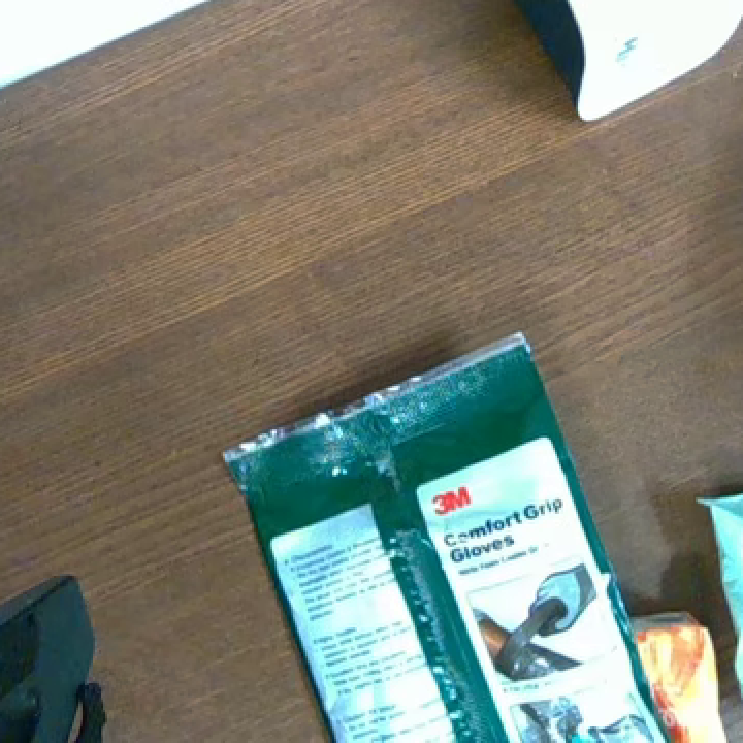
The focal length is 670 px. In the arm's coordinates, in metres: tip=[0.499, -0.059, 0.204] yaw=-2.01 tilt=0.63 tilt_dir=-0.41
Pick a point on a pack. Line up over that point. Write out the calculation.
Pack: at (444, 558)
Where the gripper would land: (430, 531)
Offset right in the image ≈ 0.006 m
Offset up in the image ≈ -0.010 m
Image right, in the arm's axes = (cos(yaw), sin(yaw)) = (cos(-2.01), sin(-2.01)) = (-0.425, -0.905)
Image up, in the arm's axes = (-sin(yaw), cos(yaw)) = (0.905, -0.425)
Move = offset right × image right + offset up × image up = 0.006 × (-0.425, -0.905) + (-0.010) × (0.905, -0.425) = (-0.012, -0.001) m
Goal = tip + move = (0.499, -0.059) + (-0.012, -0.001) = (0.487, -0.060) m
Distance to move = √((-0.012)² + (-0.001)²) = 0.012 m
Already lined up (within 0.02 m)? 0.012 < 0.02, so yes
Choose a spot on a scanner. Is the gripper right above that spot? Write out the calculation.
Scanner: at (630, 42)
Where the gripper would land: (430, 531)
Offset right in the image ≈ 0.083 m
Offset up in the image ≈ 0.204 m
Image right, in the arm's axes = (cos(yaw), sin(yaw)) = (cos(-2.01), sin(-2.01)) = (-0.425, -0.905)
Image up, in the arm's axes = (-sin(yaw), cos(yaw)) = (0.905, -0.425)
Move = offset right × image right + offset up × image up = 0.083 × (-0.425, -0.905) + 0.204 × (0.905, -0.425) = (0.149, -0.162) m
Goal = tip + move = (0.499, -0.059) + (0.149, -0.162) = (0.648, -0.221) m
Distance to move = √(0.149² + (-0.162)²) = 0.220 m
Lined up (within 0.02 m)? 0.220 ≥ 0.02, so no
